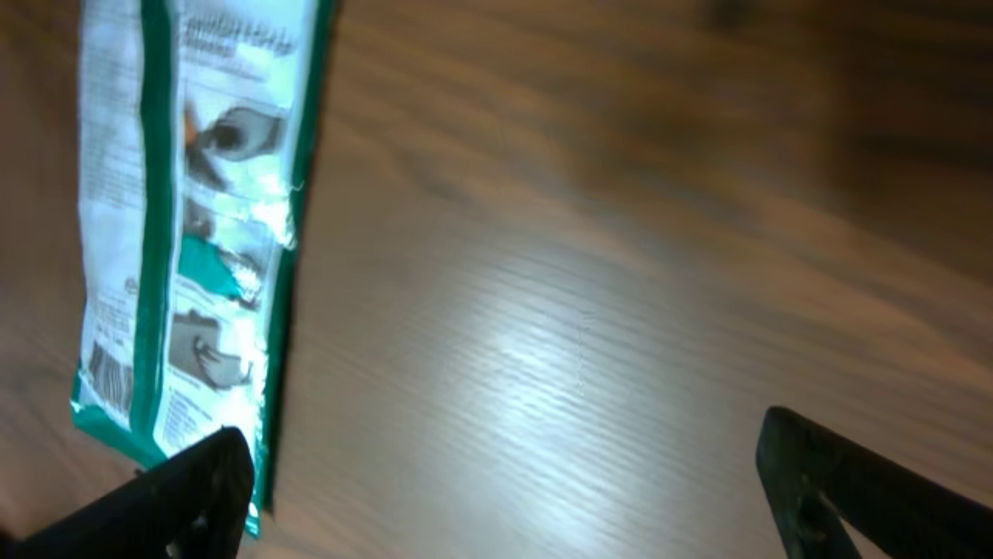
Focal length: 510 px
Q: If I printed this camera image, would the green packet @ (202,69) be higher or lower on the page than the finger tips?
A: higher
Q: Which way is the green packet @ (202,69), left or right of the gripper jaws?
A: left
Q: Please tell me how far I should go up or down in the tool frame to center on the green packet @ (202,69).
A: 0.064 metres up
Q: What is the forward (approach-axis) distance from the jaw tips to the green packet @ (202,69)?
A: ~0.138 metres
